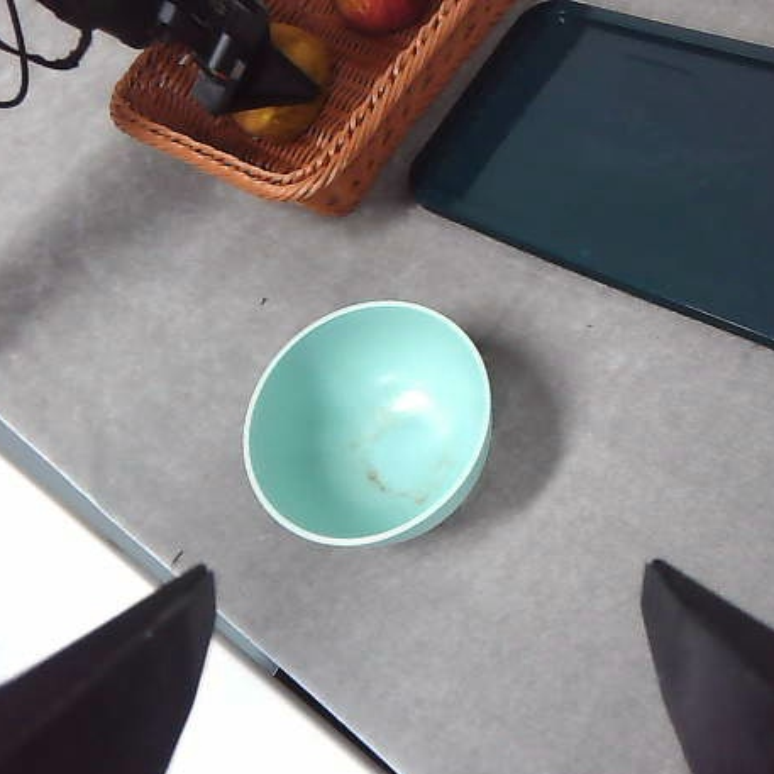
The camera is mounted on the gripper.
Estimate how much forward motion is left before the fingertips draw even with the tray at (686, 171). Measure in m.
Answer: 0.319
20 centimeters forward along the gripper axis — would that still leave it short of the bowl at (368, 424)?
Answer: Yes
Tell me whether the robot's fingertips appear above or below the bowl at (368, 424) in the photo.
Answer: Below
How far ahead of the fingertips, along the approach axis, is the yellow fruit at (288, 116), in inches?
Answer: 16.0
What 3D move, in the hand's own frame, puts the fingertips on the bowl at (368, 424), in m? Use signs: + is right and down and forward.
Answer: (-0.033, +0.086, +0.273)
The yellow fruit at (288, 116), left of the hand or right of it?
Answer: left
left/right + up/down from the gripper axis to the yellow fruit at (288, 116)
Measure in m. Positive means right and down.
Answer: (-0.087, -0.067)
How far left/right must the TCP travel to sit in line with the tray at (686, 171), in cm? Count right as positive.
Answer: +13.7
